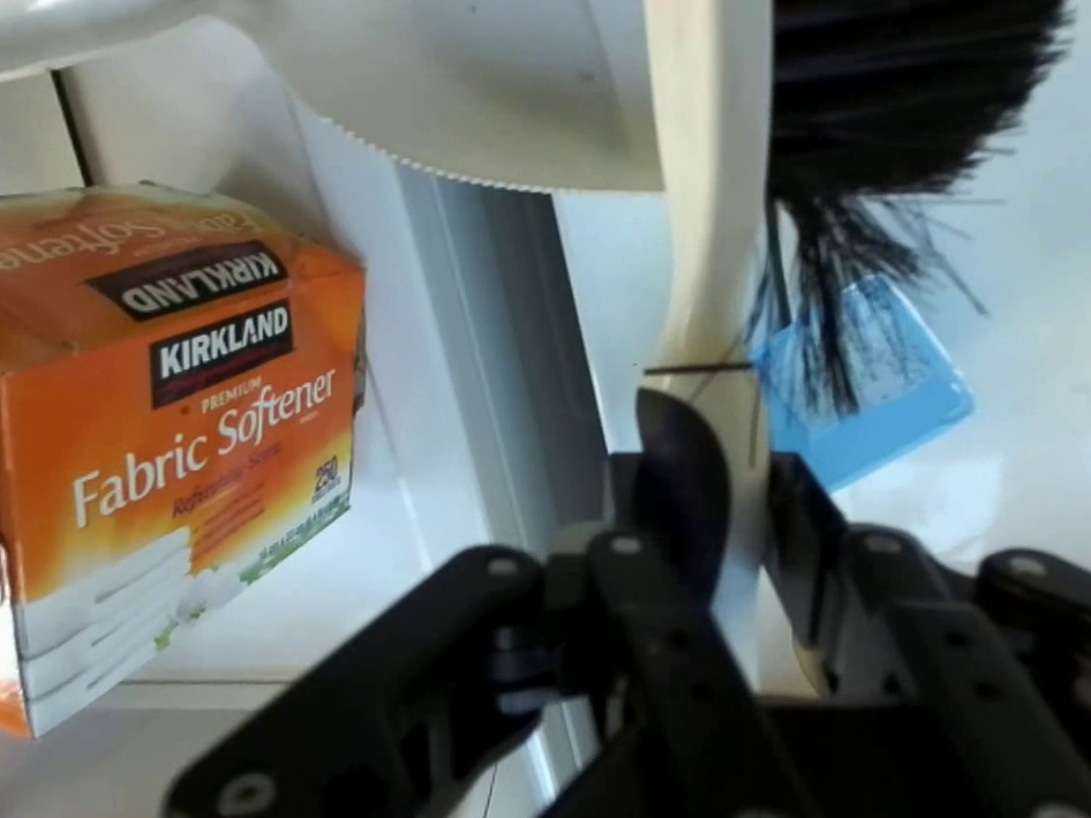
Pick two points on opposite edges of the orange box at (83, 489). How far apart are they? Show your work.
Physical span ≈ 18.4 cm
Edges: (83, 189), (83, 706)
Span in pixels = 706 − 189 = 517 px
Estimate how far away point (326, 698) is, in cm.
9.3
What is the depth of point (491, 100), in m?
0.325
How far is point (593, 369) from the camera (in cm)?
36.8
